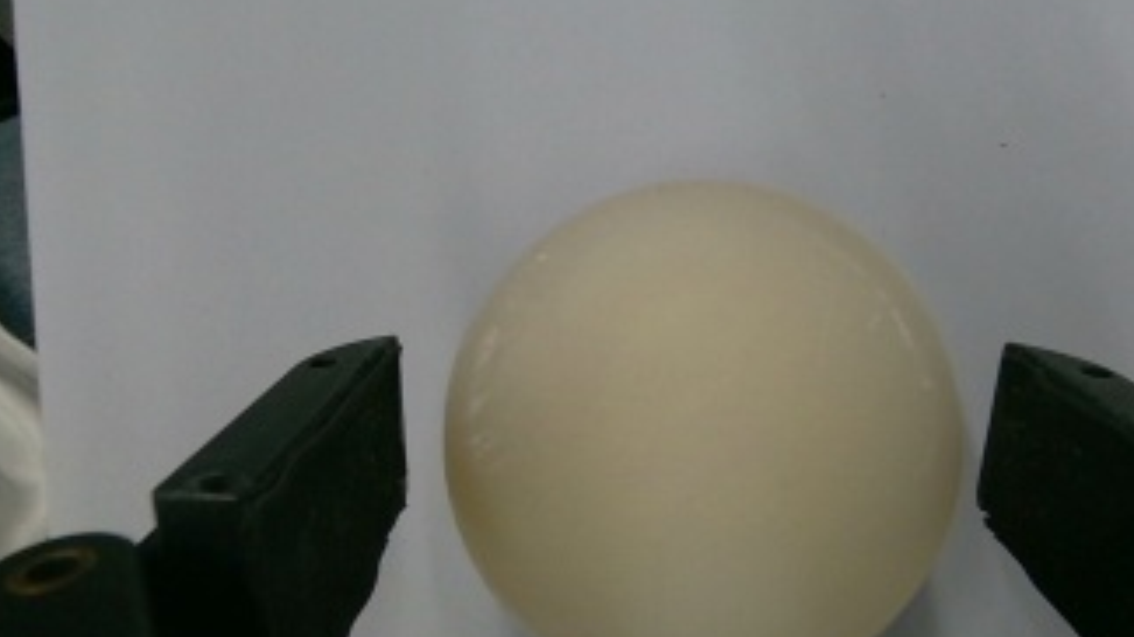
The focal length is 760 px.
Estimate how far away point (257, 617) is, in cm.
6.4
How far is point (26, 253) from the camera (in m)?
0.249
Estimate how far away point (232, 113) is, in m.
0.139
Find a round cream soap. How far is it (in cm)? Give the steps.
Pixel: (705, 411)
Opposite edges: (446, 441), (960, 441)
Span in the image = 960 - 446 = 514 px
Physical span ≈ 6.1 cm
Distance = focal length × physical span / span in the image = 760 × 6.1 / 514 = 9.0 cm
